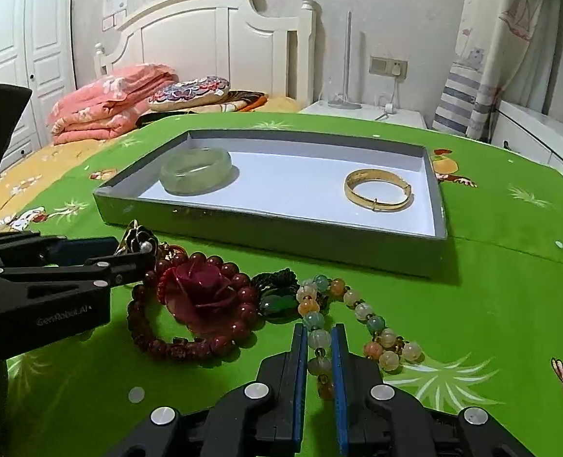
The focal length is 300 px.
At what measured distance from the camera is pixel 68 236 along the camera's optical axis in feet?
0.813

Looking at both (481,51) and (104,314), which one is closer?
(104,314)

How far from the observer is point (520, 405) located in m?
0.094

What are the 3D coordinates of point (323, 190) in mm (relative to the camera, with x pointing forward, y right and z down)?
(266, 37, -34)

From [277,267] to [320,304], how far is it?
44 mm

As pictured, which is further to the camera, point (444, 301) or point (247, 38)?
point (247, 38)

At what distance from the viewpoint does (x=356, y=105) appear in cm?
126.0

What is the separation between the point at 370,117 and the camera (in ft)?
3.567

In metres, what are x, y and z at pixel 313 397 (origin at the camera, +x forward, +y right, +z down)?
(0.119, 0.013, 0.075)

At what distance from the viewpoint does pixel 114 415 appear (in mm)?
113

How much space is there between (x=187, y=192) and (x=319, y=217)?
5.19 inches

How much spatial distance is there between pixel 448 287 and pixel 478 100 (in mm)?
850

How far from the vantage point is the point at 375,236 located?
0.553 feet

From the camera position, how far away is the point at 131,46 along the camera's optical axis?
1.485m

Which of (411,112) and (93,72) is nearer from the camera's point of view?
(411,112)

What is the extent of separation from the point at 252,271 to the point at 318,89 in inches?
54.62

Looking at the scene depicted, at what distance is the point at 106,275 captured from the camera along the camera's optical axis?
136mm

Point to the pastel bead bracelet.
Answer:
(363, 311)
